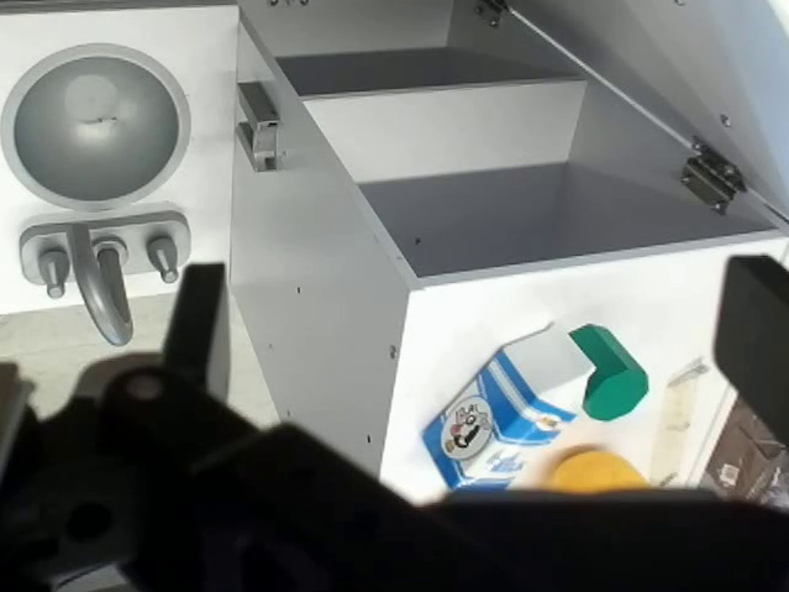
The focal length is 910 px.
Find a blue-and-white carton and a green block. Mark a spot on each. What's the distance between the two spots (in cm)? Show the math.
Blue-and-white carton: pixel (509, 413), depth ≈ 49.8 cm
Green block: pixel (619, 382), depth ≈ 51.0 cm
Gap in the image plane ≈ 6.6 cm
Depth gap = 51.0 - 49.8 = 1.2 cm
Distance = sqrt(gap in the image plane^2 + depth gap^2) = sqrt(6.6^2 + 1.2^2) = 6.7 cm
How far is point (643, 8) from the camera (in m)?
0.536
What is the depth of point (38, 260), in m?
0.826
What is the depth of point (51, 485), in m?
0.107
